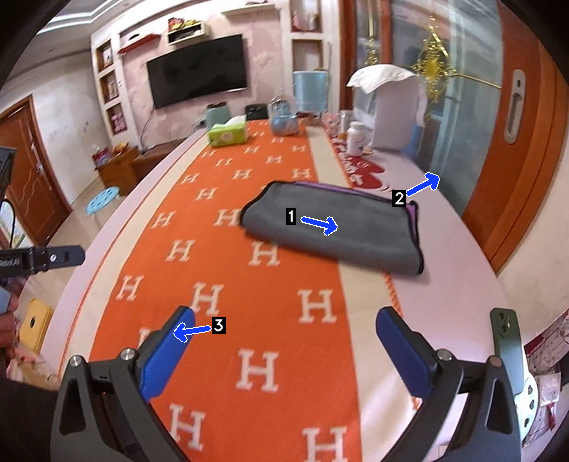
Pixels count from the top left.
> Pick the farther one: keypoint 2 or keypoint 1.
keypoint 2
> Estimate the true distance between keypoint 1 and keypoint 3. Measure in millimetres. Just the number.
302
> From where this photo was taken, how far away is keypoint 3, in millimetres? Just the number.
91
